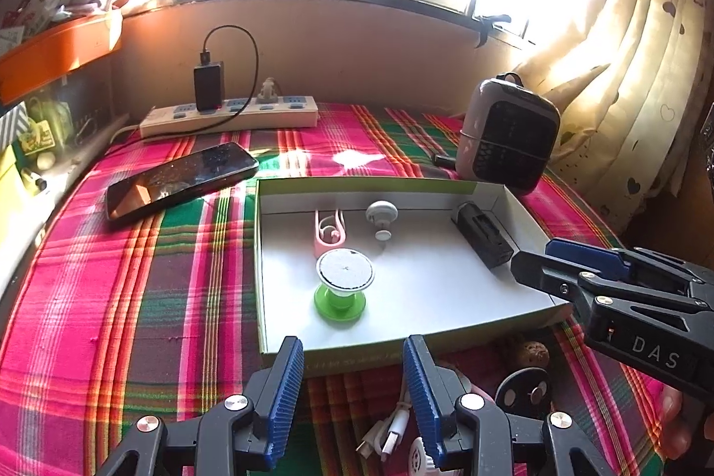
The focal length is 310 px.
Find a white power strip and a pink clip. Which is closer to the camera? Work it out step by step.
White power strip: pixel (295, 111), depth ≈ 36.7 cm
Pink clip: pixel (328, 236), depth ≈ 22.4 cm
Depths: 22.4 < 36.7
Answer: pink clip
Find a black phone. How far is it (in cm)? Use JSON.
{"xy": [213, 169], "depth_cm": 26.9}
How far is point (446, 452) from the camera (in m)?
0.063
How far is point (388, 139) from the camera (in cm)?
39.7
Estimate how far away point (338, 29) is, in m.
0.411
